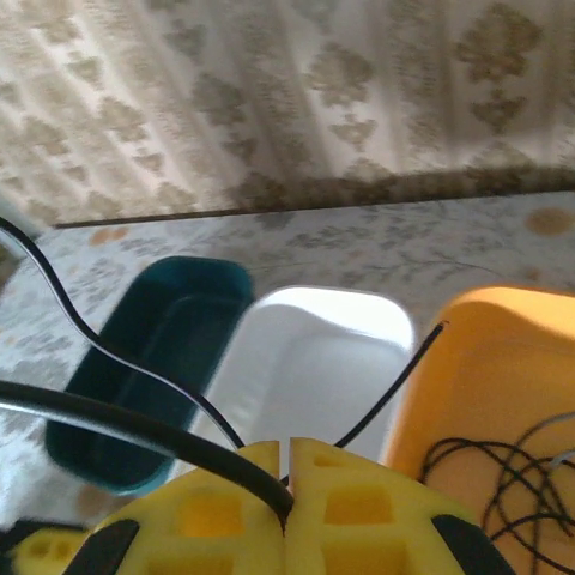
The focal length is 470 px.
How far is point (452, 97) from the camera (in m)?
0.444
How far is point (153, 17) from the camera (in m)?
0.456
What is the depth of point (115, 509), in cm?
44.4
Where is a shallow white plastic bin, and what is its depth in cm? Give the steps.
Pixel: (313, 356)
Opposite edges: (248, 309), (365, 411)
Size in pixels = sqrt((365 - 248)^2 + (411 - 309)^2) = 155 px
Physical size ≈ 14.1 cm
Distance = focal length * physical size / size in pixels = 470 * 14.1 / 155 = 42.8 cm
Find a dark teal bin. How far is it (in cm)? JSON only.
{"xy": [174, 320], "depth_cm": 56.1}
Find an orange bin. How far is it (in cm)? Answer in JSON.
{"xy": [520, 358], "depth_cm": 38.7}
